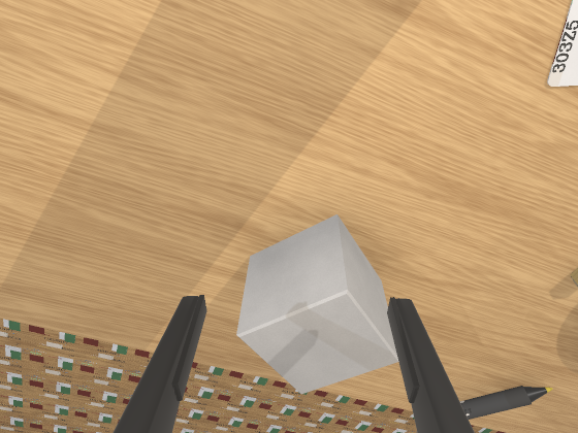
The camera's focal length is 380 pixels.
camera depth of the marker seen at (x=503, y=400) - 309 millimeters
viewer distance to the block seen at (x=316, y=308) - 174 millimeters
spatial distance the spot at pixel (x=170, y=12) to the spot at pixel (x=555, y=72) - 174 millimeters
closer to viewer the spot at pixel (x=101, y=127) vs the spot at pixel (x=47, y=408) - the spot at pixel (x=101, y=127)
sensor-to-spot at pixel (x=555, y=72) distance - 169 millimeters
